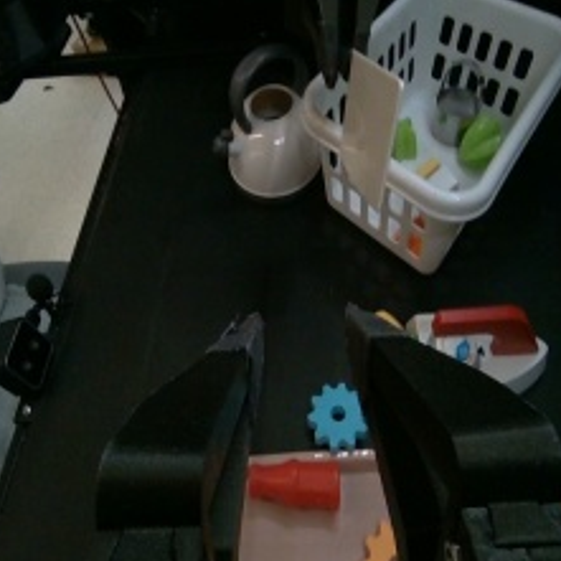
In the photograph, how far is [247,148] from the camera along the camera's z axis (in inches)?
18.65

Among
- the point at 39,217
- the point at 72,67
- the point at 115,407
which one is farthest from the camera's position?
the point at 39,217

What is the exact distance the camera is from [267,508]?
12.98 inches

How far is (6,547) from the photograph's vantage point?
1.082 feet

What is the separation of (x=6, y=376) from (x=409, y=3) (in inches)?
20.18

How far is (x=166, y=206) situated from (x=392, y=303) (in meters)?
0.294

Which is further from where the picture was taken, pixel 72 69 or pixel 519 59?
pixel 72 69

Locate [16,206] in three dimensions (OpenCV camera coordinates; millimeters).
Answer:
(-1111, -232, 1678)

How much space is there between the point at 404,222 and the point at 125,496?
1.171 feet

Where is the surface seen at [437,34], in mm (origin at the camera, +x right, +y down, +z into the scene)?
(196, -230, 490)

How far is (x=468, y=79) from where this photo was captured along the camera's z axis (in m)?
0.487

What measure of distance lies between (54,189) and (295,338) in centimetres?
167.6

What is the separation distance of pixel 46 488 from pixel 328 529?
0.809ft

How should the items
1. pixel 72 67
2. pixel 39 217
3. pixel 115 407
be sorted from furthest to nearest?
pixel 39 217
pixel 72 67
pixel 115 407

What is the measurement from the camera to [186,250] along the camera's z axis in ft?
1.549

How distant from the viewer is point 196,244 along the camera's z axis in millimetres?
476

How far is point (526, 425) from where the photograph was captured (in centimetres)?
7.3

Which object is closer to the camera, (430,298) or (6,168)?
(430,298)

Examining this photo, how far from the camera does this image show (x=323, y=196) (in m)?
0.497

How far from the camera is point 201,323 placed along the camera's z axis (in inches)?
16.60

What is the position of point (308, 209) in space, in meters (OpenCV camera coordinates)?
(0.034, -0.065, 0.489)

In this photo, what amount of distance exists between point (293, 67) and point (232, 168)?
0.127 meters

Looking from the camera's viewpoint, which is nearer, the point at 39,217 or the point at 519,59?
the point at 519,59
